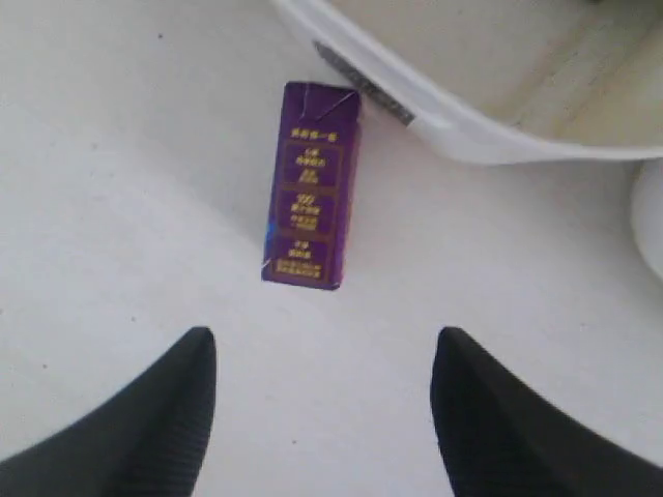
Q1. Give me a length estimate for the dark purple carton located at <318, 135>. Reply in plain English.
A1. At its longest, the dark purple carton located at <318, 135> measures roughly 0.082 metres.

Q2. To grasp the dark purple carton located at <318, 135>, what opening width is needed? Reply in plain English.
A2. Side to side, the width of the dark purple carton located at <318, 135> is about 0.032 metres.

